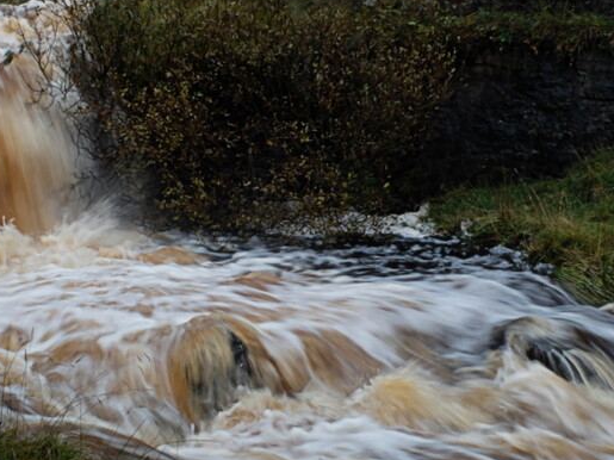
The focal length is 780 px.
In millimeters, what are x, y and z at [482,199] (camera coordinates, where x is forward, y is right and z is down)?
(9893, 2198, -374)

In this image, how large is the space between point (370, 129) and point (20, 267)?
4.43m

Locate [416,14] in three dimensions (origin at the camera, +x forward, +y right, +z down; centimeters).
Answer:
(1072, 147, -289)

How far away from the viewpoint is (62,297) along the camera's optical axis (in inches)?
235

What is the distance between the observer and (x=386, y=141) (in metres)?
9.70

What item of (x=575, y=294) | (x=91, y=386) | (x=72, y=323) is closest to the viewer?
(x=91, y=386)

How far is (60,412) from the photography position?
3769 millimetres

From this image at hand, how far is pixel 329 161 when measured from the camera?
31.0 feet

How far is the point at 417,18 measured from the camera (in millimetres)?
10711

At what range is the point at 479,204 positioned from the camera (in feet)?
32.1

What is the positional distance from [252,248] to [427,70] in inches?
127

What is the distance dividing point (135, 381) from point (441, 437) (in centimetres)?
179

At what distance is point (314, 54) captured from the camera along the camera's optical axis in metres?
9.27

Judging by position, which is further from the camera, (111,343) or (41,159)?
(41,159)

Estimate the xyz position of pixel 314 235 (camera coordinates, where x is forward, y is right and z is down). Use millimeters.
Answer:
(9100, 79, 68)

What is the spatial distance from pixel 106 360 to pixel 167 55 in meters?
5.05

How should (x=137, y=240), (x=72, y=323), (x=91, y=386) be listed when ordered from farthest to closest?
(x=137, y=240) → (x=72, y=323) → (x=91, y=386)

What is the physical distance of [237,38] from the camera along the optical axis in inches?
358

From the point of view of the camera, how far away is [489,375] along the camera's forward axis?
17.0ft

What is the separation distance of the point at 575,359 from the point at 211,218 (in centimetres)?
490

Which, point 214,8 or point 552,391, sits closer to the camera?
point 552,391

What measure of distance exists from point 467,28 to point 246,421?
307 inches

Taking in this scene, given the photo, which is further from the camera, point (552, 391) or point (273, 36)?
point (273, 36)
